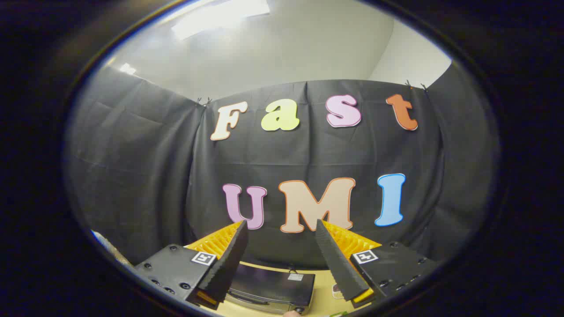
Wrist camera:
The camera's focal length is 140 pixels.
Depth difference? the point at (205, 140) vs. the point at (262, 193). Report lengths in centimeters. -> 20.8
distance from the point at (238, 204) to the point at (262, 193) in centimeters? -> 18.5
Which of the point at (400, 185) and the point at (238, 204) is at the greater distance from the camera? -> point at (238, 204)
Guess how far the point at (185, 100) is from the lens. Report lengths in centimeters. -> 87.5
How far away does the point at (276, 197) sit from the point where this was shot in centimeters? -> 71.7
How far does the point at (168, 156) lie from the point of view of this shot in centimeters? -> 74.5
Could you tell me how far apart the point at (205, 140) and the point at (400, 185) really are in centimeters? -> 128.6
